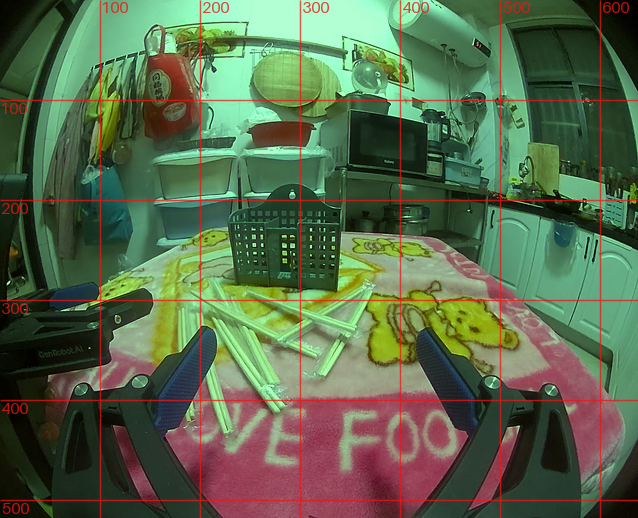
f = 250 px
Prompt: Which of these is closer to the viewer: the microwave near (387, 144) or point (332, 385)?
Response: point (332, 385)

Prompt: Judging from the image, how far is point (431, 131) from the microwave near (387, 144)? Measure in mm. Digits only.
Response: 447

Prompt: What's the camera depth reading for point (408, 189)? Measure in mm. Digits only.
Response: 1545

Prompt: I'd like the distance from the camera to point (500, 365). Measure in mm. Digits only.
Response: 187

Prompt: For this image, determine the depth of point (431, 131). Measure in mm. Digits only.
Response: 1139

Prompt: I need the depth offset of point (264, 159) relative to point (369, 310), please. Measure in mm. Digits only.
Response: 530

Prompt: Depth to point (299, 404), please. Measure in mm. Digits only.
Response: 168

